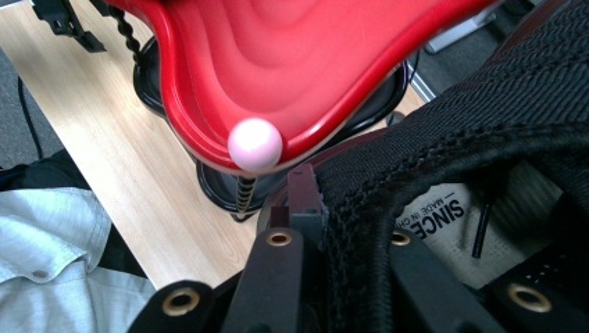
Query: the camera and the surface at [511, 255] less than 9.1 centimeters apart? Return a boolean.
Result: False
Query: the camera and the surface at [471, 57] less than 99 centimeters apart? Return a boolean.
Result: False
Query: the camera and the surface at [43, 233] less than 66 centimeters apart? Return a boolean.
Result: True
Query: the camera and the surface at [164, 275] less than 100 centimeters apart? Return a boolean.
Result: True
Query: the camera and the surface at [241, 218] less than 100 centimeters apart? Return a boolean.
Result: True
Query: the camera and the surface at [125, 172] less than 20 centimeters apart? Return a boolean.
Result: False
